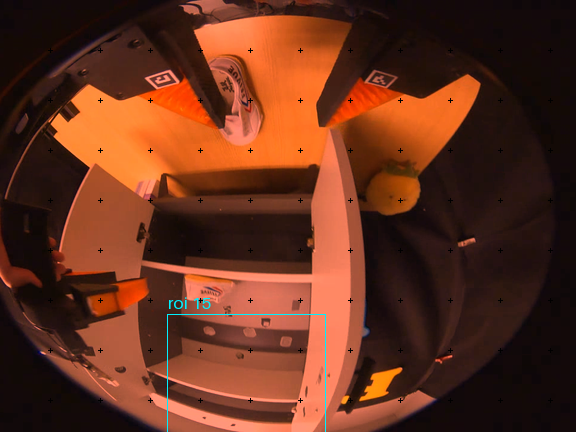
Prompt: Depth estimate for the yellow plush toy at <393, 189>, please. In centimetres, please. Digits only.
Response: 46.7

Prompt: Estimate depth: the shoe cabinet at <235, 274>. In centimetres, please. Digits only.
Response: 39.0

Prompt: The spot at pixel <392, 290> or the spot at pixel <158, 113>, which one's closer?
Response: spot at pixel <158, 113>

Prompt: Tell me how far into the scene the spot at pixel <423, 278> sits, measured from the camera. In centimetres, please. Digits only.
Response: 67.4

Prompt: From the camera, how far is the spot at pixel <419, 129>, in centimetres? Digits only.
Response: 32.3

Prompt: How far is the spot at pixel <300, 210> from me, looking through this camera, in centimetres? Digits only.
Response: 49.4

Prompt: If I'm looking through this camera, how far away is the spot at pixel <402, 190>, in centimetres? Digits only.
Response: 45.4

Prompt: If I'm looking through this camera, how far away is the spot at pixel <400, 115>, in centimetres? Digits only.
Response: 29.9

